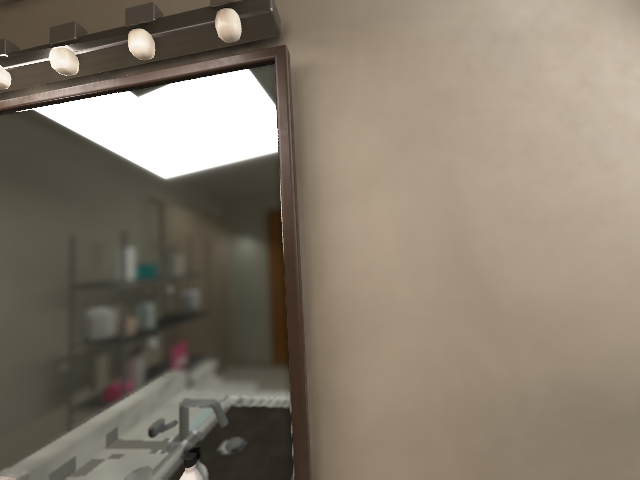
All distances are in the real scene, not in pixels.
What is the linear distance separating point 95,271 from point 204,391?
501mm

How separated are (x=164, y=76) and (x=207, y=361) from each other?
85.2 cm

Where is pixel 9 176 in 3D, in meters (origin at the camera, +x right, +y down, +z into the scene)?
(-1.058, -0.216, 0.863)

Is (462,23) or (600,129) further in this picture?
(462,23)

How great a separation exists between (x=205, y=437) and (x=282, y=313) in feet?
1.32

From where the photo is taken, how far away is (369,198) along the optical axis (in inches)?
28.43

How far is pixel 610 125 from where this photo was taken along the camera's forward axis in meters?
0.64

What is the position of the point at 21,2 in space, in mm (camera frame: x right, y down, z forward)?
(-1165, -927, 988)

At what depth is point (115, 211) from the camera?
785 mm

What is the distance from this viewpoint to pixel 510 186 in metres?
0.66

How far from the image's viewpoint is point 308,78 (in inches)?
30.50

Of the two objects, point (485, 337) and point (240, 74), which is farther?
point (240, 74)

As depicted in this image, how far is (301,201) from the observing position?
0.75 meters

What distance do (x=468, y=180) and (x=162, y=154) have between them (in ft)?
2.92

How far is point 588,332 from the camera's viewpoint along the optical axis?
616mm

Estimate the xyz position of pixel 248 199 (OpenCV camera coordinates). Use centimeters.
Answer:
(-20.2, -11.4, 71.5)

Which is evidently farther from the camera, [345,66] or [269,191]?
[345,66]

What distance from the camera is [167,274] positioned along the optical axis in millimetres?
742

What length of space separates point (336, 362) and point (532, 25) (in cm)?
105.8

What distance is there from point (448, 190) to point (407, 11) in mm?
542

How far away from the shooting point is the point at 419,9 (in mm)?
732
